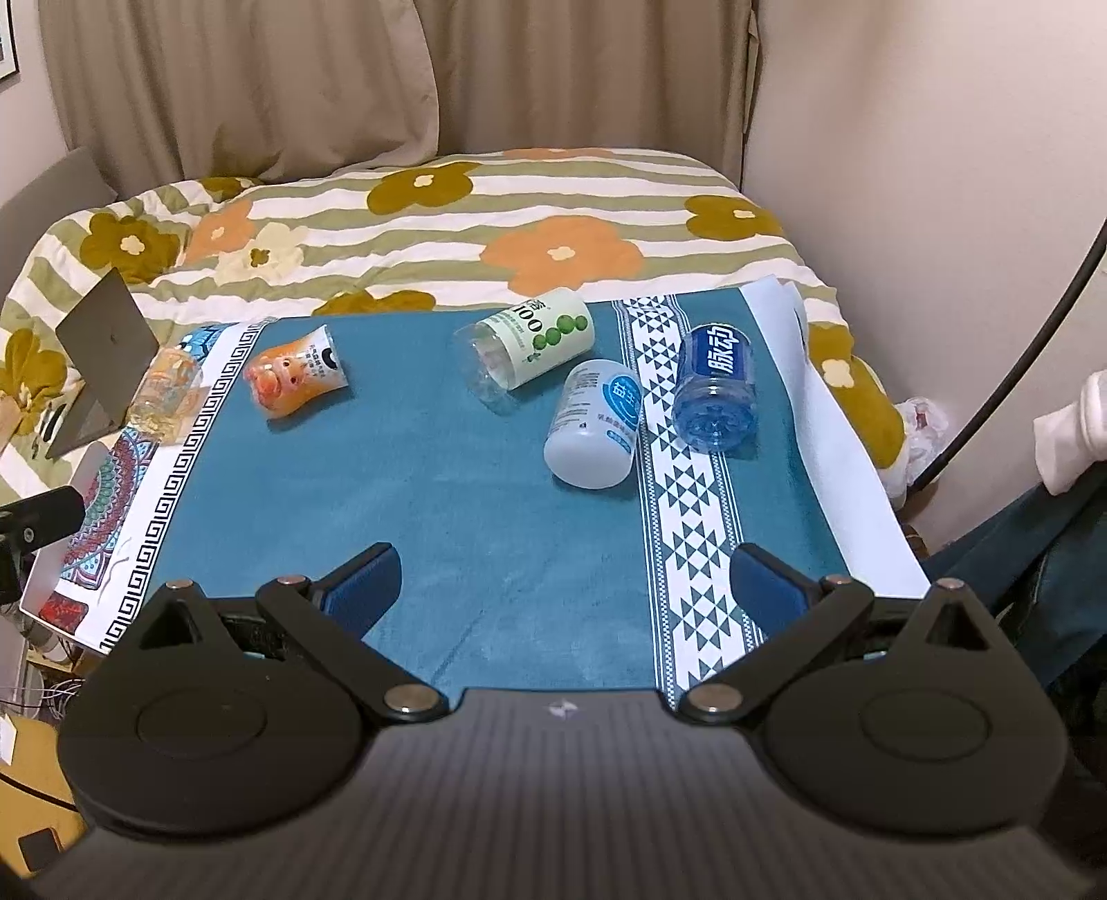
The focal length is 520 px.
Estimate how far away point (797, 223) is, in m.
1.091
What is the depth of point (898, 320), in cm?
79.7
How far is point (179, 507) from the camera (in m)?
0.349
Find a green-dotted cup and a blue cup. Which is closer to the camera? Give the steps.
Green-dotted cup: at (530, 343), depth ≈ 39.5 cm
Blue cup: at (717, 388), depth ≈ 34.8 cm
Comparison: 34.8 < 39.5
Closer: blue cup
